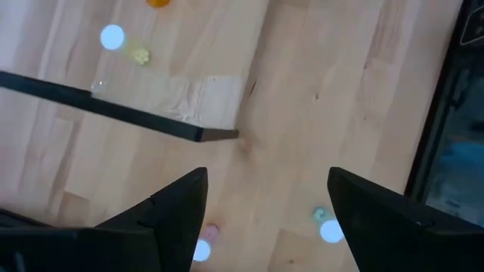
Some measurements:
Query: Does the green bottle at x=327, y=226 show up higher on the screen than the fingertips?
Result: no
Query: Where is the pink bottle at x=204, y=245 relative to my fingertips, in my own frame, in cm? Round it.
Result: 6 centimeters left / 16 centimeters down / 13 centimeters forward
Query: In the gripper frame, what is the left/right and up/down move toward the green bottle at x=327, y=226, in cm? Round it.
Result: 8 centimeters right / 13 centimeters down
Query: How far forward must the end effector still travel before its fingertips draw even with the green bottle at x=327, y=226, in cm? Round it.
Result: around 13 centimeters
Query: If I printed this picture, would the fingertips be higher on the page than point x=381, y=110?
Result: no
